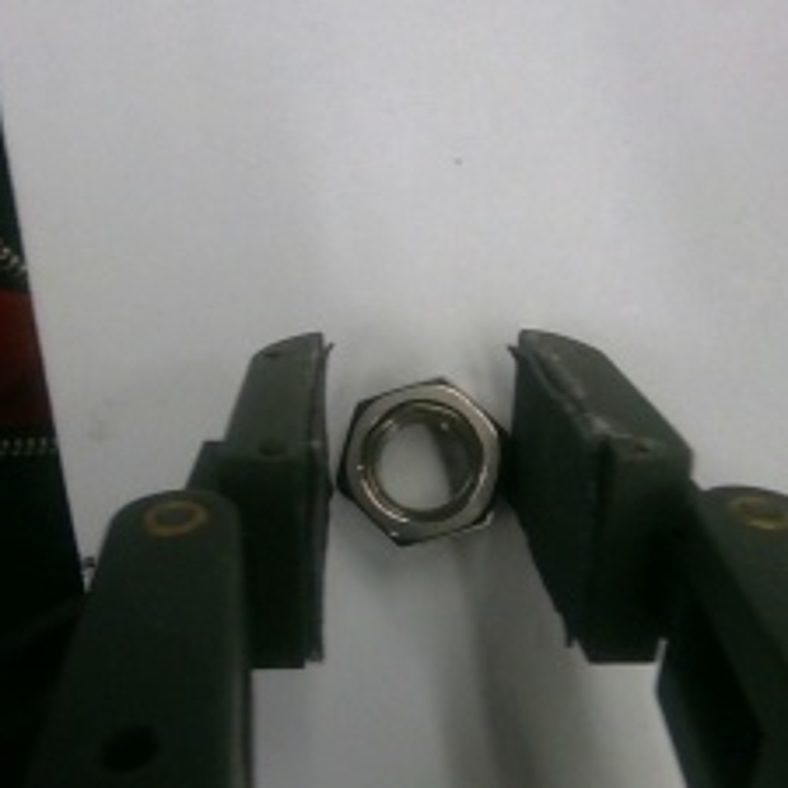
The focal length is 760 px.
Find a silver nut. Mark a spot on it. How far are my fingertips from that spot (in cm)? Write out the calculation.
Where the fingertips would meet: pixel (426, 464), depth ~ 11.2 cm
Silver nut: pixel (432, 404), depth ~ 9.3 cm
Forward = object depth - fingertip depth = 9.3 - 11.2 = -1.9 cm
Right of the fingertips ~ -0.1 cm
Down from the fingertips ~ -0.8 cm
Distance = sqrt(forward**2 + right**2 + down**2) = sqrt((-1.9)**2 + (-0.1)**2 + (-0.8)**2) = 2.1 cm
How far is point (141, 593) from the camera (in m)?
0.061
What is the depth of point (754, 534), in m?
0.068
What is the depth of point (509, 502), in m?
0.104
